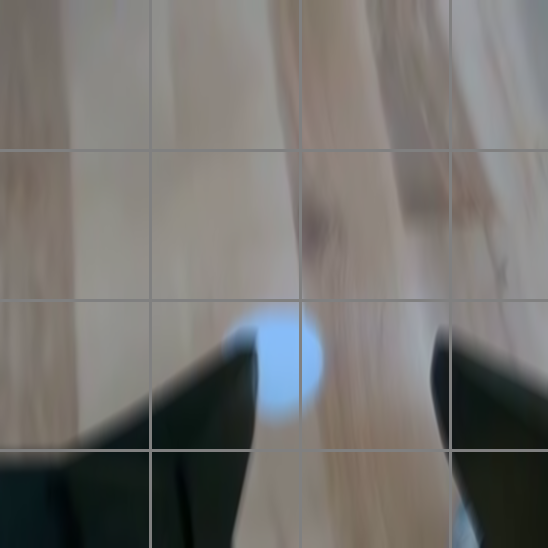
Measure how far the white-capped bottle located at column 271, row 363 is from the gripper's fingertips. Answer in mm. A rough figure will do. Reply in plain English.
The white-capped bottle located at column 271, row 363 lies roughly 25 millimeters from the fingertips.

